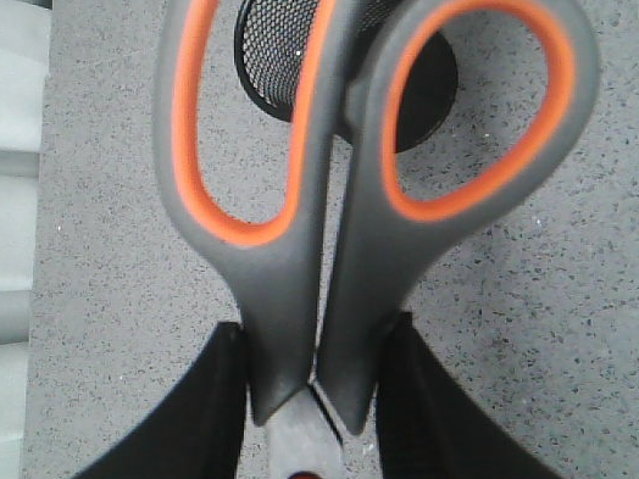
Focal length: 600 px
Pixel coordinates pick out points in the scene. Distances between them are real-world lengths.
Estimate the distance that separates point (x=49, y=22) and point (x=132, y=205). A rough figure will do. roughly 20 cm
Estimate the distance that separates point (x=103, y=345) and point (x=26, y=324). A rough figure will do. roughly 9 cm
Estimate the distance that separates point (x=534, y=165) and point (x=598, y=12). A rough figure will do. roughly 25 cm
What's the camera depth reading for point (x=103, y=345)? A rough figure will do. 45 cm, roughly.
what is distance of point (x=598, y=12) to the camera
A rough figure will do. 30 cm, roughly.
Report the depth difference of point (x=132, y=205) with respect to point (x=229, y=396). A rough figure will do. About 36 cm further away.
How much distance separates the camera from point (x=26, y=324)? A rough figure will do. Somewhere near 50 cm.
